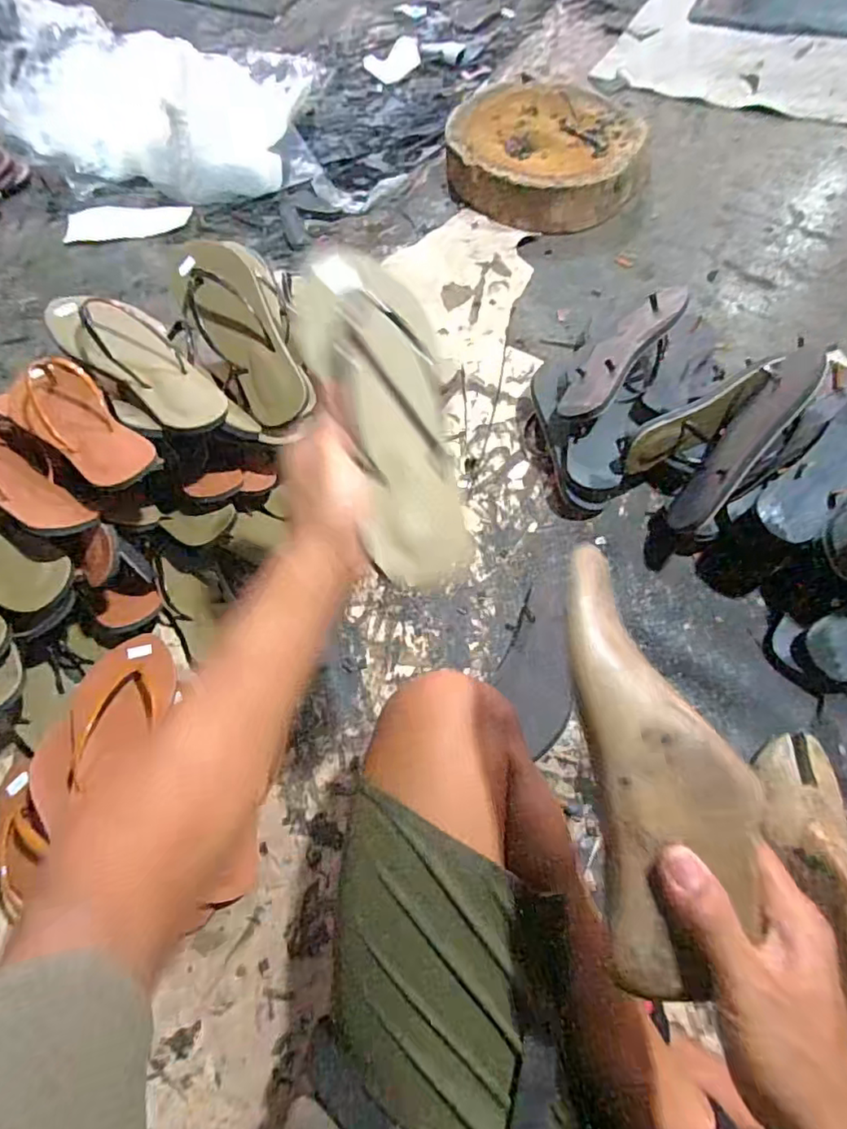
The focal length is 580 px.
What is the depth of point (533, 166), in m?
1.063
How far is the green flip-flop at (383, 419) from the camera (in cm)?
39.2
